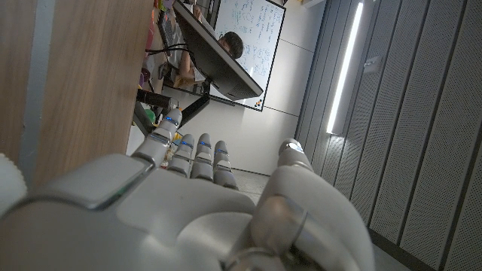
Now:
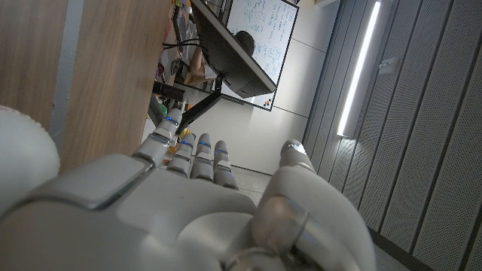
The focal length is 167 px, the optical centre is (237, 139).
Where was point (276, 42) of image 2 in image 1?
[265, 43]
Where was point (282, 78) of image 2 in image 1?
[271, 78]
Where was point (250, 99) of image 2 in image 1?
[241, 101]
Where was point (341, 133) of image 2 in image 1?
[330, 131]
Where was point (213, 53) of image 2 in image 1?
[199, 58]
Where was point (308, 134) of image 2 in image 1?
[299, 133]
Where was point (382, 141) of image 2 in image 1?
[368, 138]
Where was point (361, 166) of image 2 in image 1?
[350, 163]
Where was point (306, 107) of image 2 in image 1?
[297, 106]
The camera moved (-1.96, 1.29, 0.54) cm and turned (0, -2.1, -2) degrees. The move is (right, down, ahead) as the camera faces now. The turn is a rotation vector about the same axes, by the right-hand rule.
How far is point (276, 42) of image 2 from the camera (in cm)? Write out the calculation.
Same point in image 1: (265, 43)
Lens distortion: small, but non-square pixels can throw off triangulation
Depth ≈ 200.1 cm
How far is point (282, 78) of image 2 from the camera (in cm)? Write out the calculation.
Same point in image 1: (271, 78)
Lens distortion: small, but non-square pixels can throw off triangulation
Depth ≈ 227.2 cm
